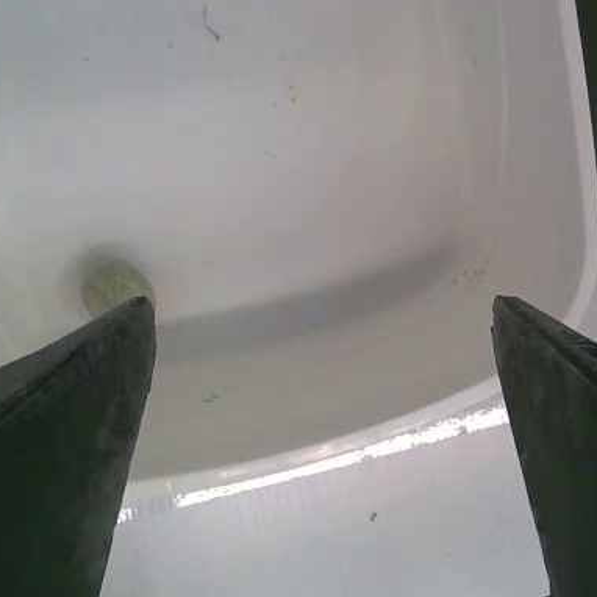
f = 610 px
1. How far must the arm move sideways so the gripper is aligned with the white tub at x=275, y=83? Tell me briefly.
Estimate: 24 millimetres left.
2. Tell me how much farther the gripper must advance to line up with the white tub at x=275, y=83. Tell me briefly.
170 millimetres more.
